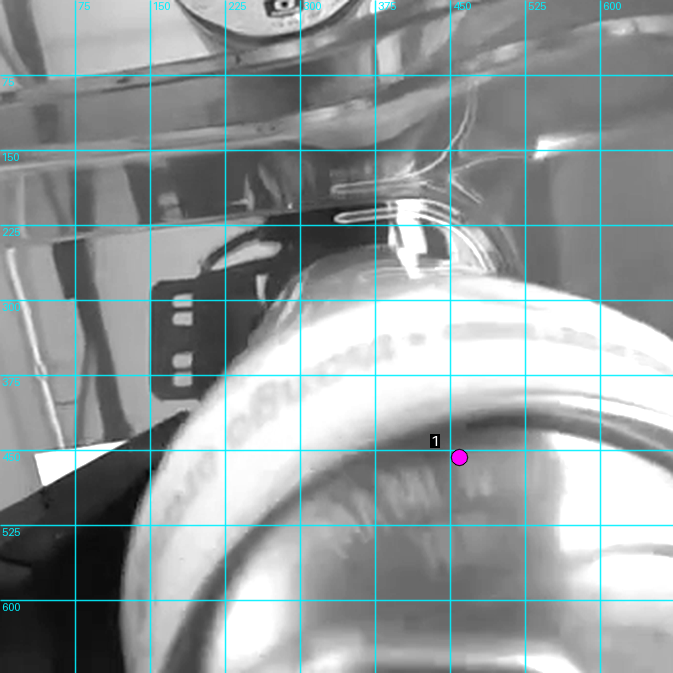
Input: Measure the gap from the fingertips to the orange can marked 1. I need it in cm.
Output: Close to 5 centimeters.
